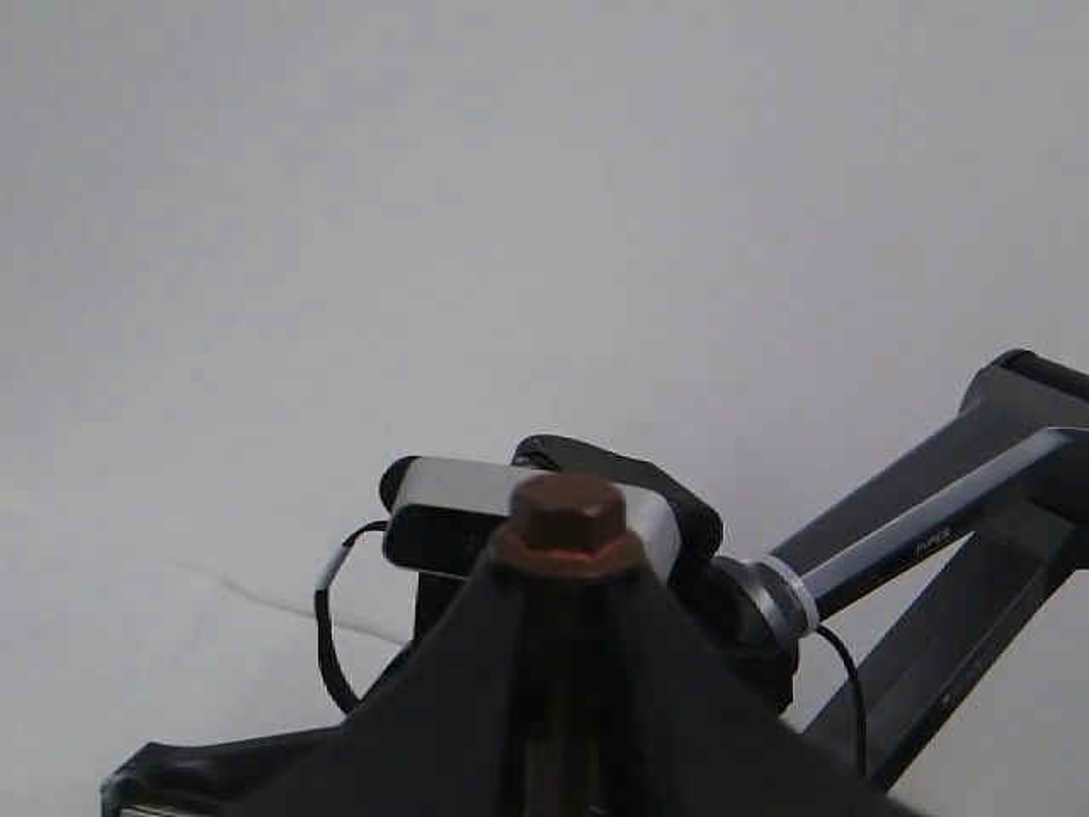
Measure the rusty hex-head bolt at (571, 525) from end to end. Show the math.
Actual span ≈ 1.6 cm
Opposite edges: (504, 525), (625, 525)
Span in pixels = 625 - 504 = 121 px
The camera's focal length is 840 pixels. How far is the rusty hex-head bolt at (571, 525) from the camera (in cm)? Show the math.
Distance = focal length · actual span / span in pixels = 840 · 1.6 / 121 = 11.1 cm
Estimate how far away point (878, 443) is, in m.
0.625
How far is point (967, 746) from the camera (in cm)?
63.0
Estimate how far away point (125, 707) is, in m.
0.540
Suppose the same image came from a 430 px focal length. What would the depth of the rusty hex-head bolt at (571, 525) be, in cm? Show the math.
Distance = focal length · actual span / span in pixels = 430 · 1.6 / 121 = 5.7 cm
